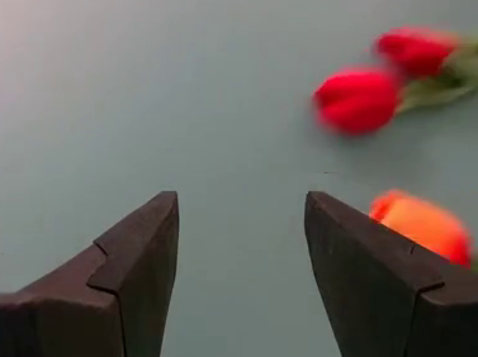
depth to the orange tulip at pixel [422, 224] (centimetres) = 17.8
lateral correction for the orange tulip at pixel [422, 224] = right
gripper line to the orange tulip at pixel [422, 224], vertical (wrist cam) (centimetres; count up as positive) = -3.9
